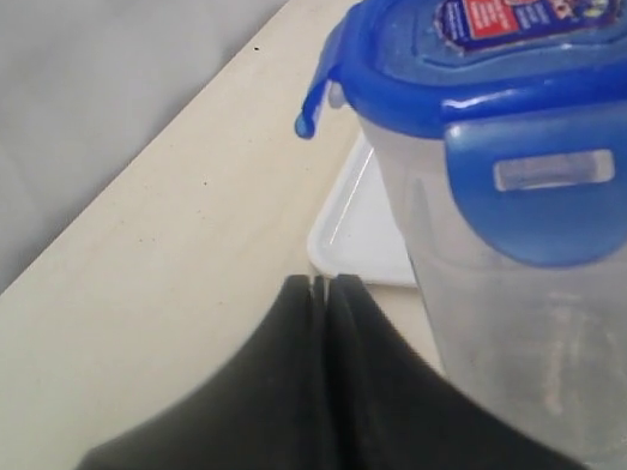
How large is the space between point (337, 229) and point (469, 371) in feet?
0.61

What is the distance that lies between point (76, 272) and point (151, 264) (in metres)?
0.06

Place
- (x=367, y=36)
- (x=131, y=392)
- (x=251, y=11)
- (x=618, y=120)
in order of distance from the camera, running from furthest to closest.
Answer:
(x=251, y=11) > (x=131, y=392) > (x=367, y=36) > (x=618, y=120)

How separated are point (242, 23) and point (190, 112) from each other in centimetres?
15.1

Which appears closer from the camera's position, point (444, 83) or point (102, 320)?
point (444, 83)

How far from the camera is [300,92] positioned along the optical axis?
19.95 inches

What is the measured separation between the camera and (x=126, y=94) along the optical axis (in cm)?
49.9

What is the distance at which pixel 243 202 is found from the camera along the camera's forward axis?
408 mm

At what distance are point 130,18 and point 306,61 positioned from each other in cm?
16.0

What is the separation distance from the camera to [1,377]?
0.35m

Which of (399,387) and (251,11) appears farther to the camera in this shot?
(251,11)

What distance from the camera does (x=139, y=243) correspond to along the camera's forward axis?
407 mm

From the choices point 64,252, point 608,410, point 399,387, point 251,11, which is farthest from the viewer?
point 251,11

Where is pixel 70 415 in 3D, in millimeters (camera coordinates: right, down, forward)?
(-123, 90, 313)

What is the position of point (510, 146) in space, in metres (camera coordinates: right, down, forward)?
(0.034, -0.015, 0.101)

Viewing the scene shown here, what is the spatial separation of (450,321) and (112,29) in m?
0.42

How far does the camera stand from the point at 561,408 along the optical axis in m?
0.17

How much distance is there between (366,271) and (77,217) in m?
0.26

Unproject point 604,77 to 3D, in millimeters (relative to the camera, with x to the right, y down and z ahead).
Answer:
(49, -26, 96)

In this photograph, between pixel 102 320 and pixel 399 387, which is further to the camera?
pixel 102 320

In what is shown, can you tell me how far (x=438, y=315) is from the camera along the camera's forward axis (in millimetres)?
172

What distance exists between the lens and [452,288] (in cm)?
15.4

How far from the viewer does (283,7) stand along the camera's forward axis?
0.68m
